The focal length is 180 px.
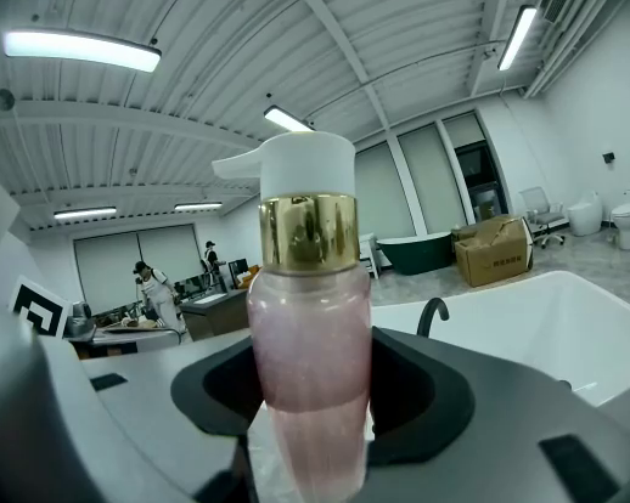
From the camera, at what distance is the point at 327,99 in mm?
2067

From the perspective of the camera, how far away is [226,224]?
5.760 meters

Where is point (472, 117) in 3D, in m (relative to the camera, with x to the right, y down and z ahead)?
(2.916, -2.487, 2.246)

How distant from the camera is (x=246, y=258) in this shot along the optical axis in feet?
18.374

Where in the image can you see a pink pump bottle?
(305,346)

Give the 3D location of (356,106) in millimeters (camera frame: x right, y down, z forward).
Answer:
(635, -2259, 2345)

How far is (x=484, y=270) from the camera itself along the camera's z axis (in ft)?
5.186

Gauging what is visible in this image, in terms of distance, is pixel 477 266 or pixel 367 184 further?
pixel 367 184

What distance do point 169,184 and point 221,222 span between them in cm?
279.9

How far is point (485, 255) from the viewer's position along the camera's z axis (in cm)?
154.6

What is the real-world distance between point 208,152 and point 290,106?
1509mm

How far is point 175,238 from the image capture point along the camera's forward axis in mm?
4619

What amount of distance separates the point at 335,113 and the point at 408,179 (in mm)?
1768

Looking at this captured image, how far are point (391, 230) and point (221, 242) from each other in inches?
197.49

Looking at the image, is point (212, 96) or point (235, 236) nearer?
point (212, 96)

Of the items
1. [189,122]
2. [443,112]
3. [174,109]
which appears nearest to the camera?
[174,109]

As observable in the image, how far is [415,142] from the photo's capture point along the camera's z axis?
2906mm

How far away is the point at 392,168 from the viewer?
322.9 centimetres
